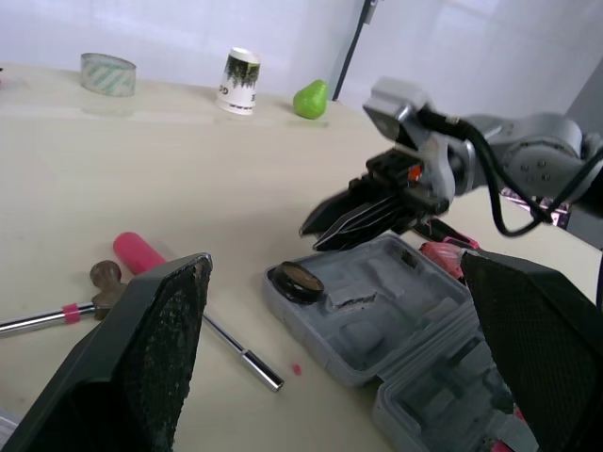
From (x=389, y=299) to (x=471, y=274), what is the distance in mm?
235

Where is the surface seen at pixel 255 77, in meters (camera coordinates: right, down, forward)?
(-0.092, -0.276, 0.680)

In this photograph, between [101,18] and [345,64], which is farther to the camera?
[345,64]

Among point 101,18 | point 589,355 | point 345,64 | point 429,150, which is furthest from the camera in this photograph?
point 345,64

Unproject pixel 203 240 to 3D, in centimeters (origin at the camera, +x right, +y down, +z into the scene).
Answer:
(-8.9, 1.2, 32.3)

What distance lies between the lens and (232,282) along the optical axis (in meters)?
0.290

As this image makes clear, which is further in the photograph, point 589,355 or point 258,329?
point 258,329

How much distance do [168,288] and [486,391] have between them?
27.7 centimetres

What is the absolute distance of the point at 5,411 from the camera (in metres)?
0.168

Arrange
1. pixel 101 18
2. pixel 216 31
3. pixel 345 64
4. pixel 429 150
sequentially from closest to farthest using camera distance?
pixel 429 150
pixel 101 18
pixel 216 31
pixel 345 64

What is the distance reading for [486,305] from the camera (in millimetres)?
91

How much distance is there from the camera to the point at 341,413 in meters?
0.225

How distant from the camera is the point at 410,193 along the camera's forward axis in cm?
26.2

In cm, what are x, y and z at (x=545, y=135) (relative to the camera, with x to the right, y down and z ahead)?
(17.5, -6.8, 27.0)

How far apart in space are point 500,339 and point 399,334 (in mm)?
217

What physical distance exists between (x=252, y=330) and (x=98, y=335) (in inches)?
7.92

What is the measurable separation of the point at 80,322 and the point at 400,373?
0.665 ft

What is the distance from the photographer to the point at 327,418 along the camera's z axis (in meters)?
0.220

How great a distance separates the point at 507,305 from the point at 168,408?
7.4 cm

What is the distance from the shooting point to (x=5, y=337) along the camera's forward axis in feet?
0.640

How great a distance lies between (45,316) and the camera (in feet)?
0.680

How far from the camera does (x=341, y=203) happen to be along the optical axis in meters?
0.279

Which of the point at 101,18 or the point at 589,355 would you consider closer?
the point at 589,355
